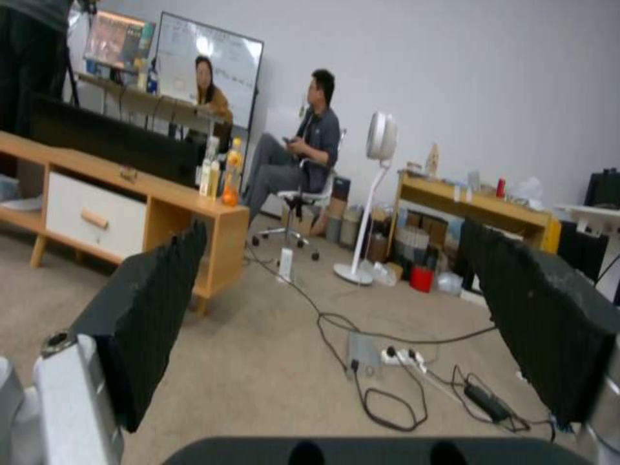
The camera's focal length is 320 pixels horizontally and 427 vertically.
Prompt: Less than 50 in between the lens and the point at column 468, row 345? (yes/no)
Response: No

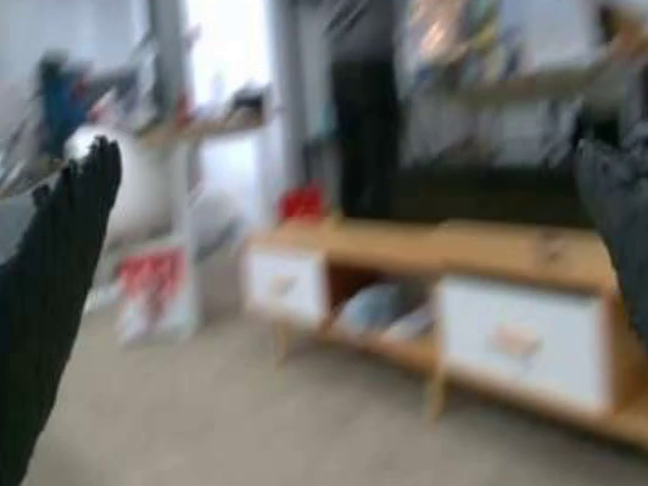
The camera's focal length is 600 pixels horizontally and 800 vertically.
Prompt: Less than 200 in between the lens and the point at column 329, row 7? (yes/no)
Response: Yes

